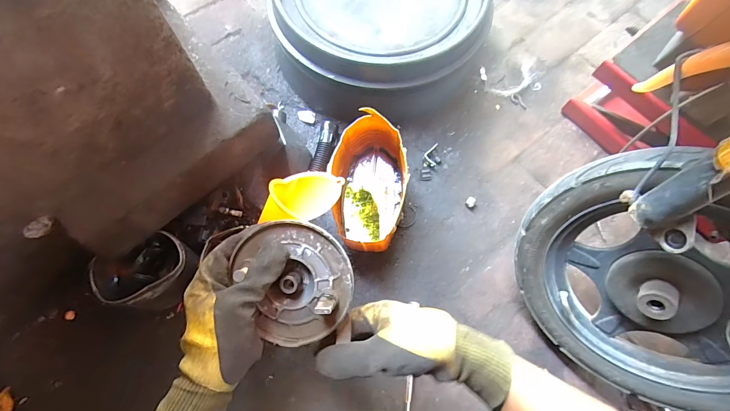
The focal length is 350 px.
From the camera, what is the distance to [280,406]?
0.55 metres

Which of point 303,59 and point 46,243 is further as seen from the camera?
point 303,59

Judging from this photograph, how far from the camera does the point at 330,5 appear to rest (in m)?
0.67

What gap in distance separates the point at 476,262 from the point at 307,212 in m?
0.33

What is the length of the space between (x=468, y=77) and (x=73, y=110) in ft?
2.21

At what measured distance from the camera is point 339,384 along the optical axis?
57.2 centimetres

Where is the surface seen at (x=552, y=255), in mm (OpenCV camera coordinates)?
(277, 73, 516)

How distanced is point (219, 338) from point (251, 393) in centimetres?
30.2

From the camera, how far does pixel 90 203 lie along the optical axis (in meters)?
0.45

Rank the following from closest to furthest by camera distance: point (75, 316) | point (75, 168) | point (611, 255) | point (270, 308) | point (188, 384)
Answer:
point (188, 384) → point (270, 308) → point (75, 168) → point (611, 255) → point (75, 316)

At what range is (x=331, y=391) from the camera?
1.865 ft

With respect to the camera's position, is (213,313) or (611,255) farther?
(611,255)

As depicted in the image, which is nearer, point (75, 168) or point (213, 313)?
point (213, 313)

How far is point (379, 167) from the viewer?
0.68m

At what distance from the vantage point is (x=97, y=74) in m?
0.37

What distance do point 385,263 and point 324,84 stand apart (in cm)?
35.8

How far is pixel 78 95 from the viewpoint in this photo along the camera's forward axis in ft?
1.21

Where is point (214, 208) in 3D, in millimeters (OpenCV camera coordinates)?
(-280, 5, 652)

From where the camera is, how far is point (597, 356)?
0.52 metres

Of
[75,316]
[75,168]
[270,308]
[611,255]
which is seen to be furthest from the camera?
[75,316]

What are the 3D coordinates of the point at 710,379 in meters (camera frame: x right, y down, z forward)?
(0.436, 0.220, 0.442)

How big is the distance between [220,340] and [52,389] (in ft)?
1.49

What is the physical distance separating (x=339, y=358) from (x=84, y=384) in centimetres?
45.7
